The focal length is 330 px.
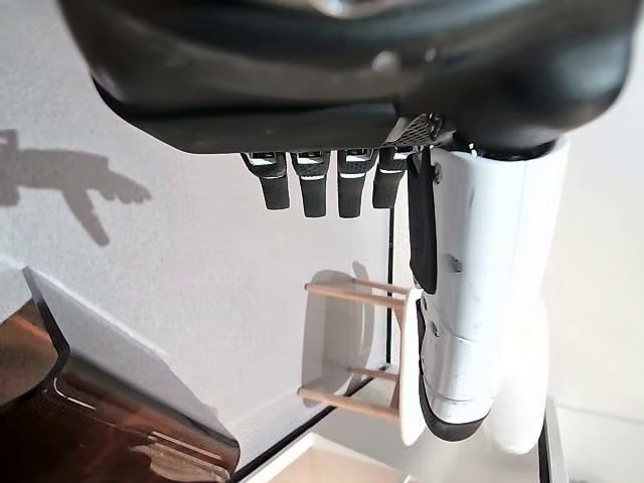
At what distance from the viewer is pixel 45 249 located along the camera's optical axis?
1.717 feet

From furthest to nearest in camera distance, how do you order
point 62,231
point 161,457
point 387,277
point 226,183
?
1. point 387,277
2. point 226,183
3. point 62,231
4. point 161,457

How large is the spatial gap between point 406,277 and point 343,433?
730 mm

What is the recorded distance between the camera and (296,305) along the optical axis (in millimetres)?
1043

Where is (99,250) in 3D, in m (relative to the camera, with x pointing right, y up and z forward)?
(-0.418, -0.024, 0.586)

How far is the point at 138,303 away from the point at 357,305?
2.885ft

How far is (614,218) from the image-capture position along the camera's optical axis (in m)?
1.147

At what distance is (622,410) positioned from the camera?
124.5cm

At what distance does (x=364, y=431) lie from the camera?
3.454 ft

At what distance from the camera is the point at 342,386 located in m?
1.276

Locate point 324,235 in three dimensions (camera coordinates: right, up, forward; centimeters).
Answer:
(-2.3, 0.2, 115.7)

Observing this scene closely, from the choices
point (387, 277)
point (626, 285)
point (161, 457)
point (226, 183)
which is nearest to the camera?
point (161, 457)

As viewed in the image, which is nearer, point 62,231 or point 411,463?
point 62,231

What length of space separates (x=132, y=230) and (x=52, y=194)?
0.445 feet

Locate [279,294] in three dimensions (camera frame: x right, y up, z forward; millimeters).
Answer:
(-156, -174, 978)

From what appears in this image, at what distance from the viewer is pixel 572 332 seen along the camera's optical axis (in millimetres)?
1285

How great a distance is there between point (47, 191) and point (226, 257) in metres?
0.372

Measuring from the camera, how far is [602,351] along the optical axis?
4.080 ft

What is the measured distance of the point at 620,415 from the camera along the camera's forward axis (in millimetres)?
1252

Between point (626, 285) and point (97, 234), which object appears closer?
point (97, 234)

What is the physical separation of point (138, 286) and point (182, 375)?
0.762ft

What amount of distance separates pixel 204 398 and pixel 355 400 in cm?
46.2

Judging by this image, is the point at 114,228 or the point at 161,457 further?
the point at 114,228
